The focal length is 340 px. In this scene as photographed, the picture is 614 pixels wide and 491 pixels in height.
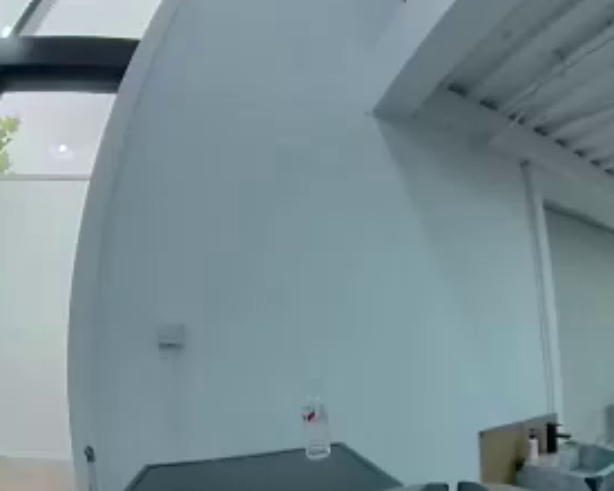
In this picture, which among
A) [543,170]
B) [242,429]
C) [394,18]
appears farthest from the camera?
[543,170]

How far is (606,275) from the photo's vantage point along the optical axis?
2.275 meters

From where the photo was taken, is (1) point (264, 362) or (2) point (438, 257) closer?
(1) point (264, 362)

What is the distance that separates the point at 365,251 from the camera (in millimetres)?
1603

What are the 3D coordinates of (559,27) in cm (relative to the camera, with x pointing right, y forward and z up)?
(113.8, 132.0, 121.7)

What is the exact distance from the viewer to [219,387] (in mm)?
1298

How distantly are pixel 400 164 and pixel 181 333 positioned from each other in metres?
1.318

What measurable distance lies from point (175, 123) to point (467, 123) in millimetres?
1564

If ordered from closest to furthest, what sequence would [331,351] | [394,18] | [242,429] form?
[242,429] < [331,351] < [394,18]

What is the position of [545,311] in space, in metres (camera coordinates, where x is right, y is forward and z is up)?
(1.472, 1.730, -0.379)

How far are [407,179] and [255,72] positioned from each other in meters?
0.947

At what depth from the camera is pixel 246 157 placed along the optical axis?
1.618 m

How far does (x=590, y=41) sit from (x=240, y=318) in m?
2.185

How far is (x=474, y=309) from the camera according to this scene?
1.637 meters

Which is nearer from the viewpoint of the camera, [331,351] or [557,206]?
[331,351]

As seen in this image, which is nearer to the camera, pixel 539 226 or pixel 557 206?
pixel 539 226

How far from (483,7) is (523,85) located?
866 mm

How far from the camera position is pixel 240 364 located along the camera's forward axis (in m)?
1.341

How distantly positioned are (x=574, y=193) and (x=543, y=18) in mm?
1591

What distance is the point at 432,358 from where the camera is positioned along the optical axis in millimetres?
1499

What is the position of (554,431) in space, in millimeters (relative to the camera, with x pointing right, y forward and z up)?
(1320, 1336, -1041)

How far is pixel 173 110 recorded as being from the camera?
63.63 inches

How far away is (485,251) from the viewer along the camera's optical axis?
1.776 metres
